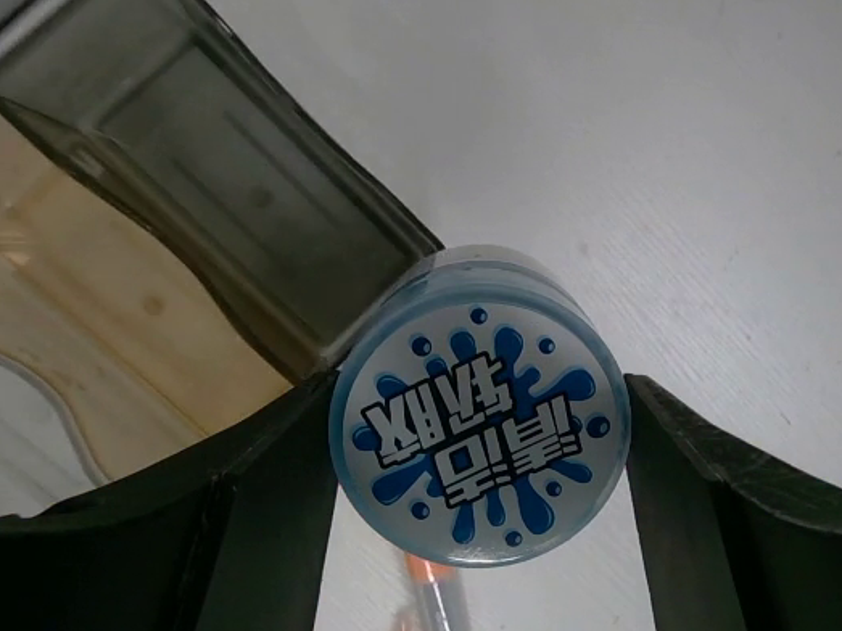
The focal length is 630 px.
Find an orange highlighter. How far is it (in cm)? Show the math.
Location: (437, 586)
Opposite edges: (423, 628), (469, 618)
Span in pixels = √((469 − 423)² + (628 − 618)²) = 47 px
Physical span ≈ 2.5 cm
Distance = focal length × physical span / span in pixels = 630 × 2.5 / 47 = 33.5 cm
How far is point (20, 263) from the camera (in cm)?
29.0
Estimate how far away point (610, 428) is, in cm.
13.3
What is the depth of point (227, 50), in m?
0.293
